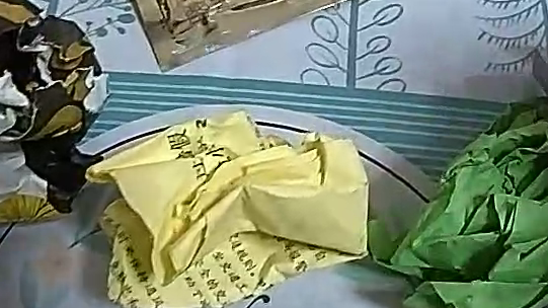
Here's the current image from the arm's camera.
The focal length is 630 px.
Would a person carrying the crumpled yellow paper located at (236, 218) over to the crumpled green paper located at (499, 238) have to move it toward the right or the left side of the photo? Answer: right
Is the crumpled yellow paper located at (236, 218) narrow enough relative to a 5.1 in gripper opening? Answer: Yes.
